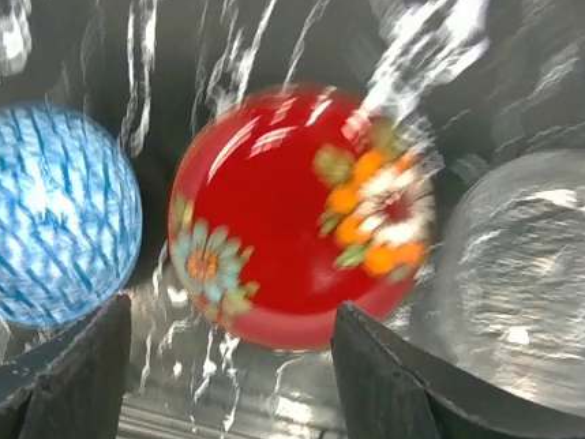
From the lens, the red gold-patterned dish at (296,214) is about 33 cm away.
Seen from the wrist camera, the red gold-patterned dish is offset from the fingertips by 4 cm right.
